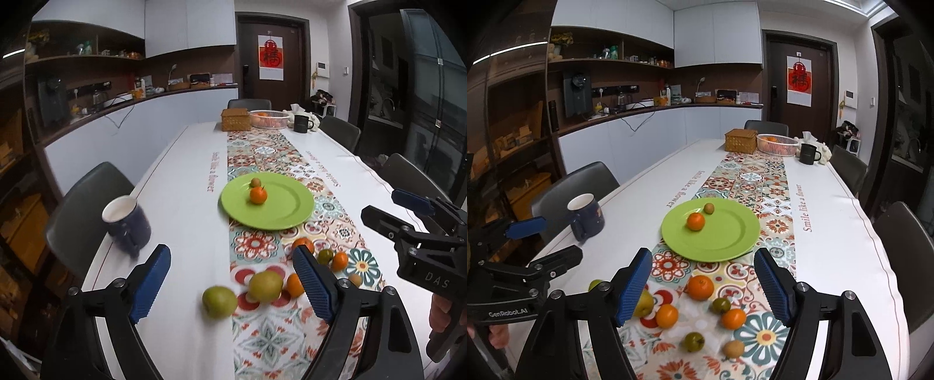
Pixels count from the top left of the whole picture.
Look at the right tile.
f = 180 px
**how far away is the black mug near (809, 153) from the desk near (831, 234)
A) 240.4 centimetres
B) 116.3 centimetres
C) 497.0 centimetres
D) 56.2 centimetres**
D

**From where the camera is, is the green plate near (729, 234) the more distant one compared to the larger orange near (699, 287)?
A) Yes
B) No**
A

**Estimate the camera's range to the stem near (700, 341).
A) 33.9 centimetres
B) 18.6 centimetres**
B

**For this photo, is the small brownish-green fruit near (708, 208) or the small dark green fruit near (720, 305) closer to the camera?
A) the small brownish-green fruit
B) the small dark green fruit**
B

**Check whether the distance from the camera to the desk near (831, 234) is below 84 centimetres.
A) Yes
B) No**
A

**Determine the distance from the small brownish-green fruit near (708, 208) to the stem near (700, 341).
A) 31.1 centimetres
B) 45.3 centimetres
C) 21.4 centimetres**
A

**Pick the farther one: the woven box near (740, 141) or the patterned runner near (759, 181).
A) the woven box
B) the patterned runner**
A

